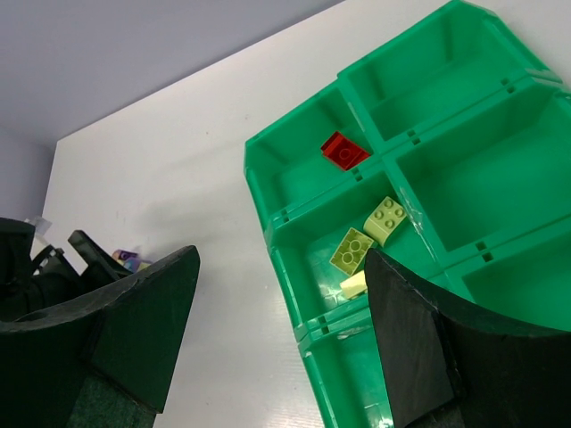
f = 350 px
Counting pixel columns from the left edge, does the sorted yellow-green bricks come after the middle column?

Yes.

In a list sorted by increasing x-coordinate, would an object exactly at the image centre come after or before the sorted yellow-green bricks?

Before.

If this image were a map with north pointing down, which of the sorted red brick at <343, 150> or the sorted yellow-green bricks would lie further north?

The sorted yellow-green bricks.

